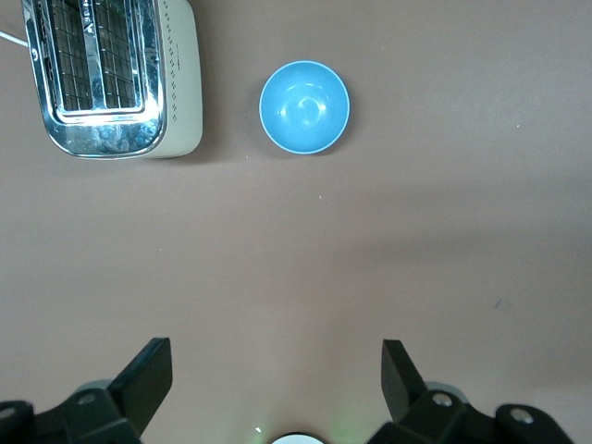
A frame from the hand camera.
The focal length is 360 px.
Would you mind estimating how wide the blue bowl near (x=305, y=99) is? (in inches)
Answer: Measured across, the blue bowl near (x=305, y=99) comes to 5.4in.
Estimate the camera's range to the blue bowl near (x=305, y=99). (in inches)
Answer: By my estimate, the blue bowl near (x=305, y=99) is 22.7in from the camera.
